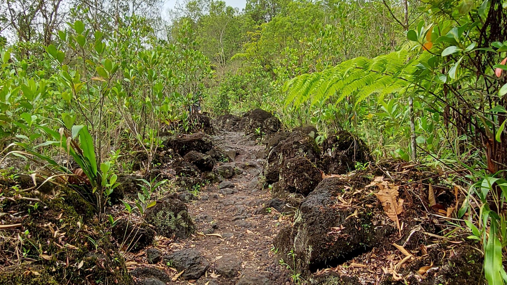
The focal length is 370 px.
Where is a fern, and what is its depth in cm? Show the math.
Position in the image: (355, 79)
Endpoints: (285, 95), (424, 52)
Size in the image = √((424 - 285)² + (95 - 52)²) = 145 px
Physical size ≈ 75.4 cm
Depth = focal length · physical size / size in the image = 370 · 75.4 / 145 = 192.4 cm
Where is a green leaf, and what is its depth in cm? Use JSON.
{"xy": [494, 277], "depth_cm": 111.2}
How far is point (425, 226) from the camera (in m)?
1.647
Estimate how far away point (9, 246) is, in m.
1.524
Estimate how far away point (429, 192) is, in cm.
171.2
